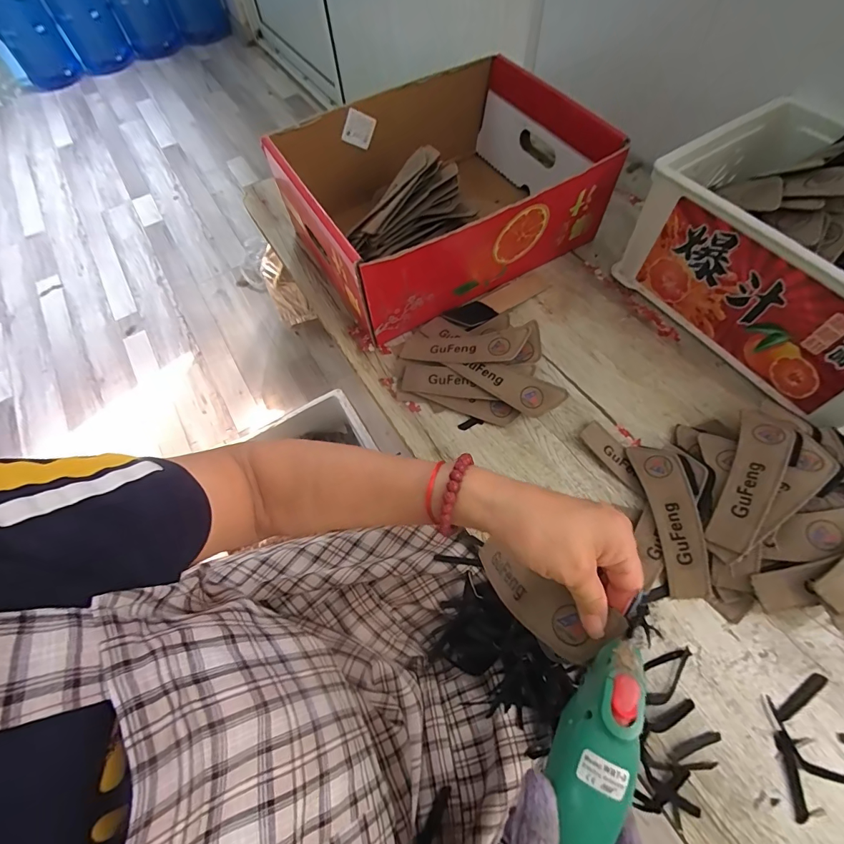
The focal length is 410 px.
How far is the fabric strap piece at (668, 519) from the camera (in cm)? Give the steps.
Edge pixels: (652, 448), (698, 598)
Physical size ≈ 15.9 cm
Apparent size = √((698 − 652)² + (598 − 448)²) = 157 px
Distance = focal length × physical size ÷ apparent size = 410 × 15.9 ÷ 157 = 41.5 cm
